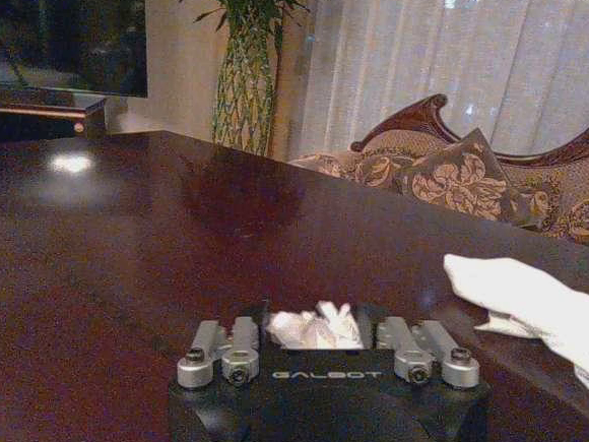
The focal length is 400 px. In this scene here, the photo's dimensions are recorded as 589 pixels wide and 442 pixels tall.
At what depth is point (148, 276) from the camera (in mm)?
270

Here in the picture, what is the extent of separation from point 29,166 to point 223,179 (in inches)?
9.27

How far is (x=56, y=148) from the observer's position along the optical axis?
57.1 cm

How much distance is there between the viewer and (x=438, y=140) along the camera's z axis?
1649mm

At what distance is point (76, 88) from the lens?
2.113 meters

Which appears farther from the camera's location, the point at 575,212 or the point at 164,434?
the point at 575,212

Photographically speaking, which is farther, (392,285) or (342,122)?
(342,122)

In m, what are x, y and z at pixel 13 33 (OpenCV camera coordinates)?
(-1.377, -0.923, 1.935)

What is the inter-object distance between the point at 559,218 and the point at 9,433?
4.912 feet

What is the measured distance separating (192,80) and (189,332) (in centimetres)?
282.0

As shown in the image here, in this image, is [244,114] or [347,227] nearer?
[347,227]

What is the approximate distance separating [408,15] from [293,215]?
221.1 cm

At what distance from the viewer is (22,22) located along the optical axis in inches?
75.99

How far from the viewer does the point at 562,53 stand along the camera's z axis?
1845 millimetres

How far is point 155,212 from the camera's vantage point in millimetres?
378

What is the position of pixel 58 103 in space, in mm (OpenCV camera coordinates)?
(-1234, -617, 2063)

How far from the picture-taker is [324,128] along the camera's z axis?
2657mm

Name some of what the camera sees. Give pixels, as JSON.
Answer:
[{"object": "small wad", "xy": [318, 328]}]
